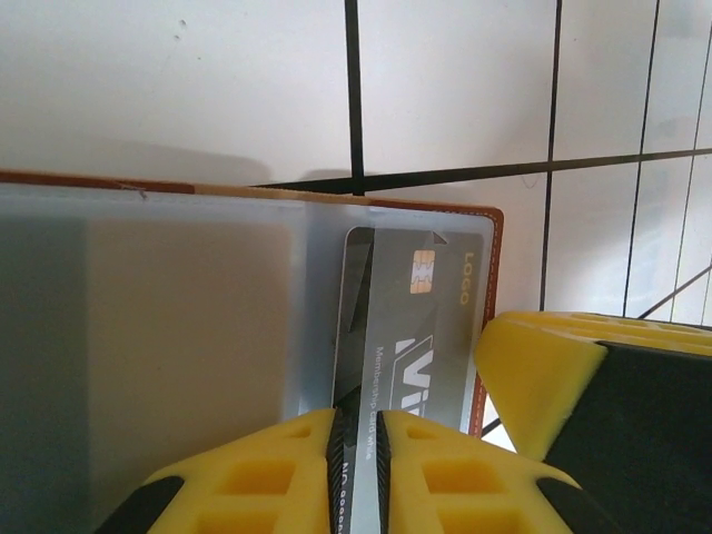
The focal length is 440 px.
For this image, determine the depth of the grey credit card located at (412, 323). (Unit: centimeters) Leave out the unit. 10.7
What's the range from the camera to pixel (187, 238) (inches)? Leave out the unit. 2.8
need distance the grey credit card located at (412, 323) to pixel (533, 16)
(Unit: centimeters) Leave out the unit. 11.8
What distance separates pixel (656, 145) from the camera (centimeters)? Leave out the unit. 24.7
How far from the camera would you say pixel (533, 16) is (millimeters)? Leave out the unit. 149
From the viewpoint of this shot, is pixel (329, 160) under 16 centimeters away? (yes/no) Yes
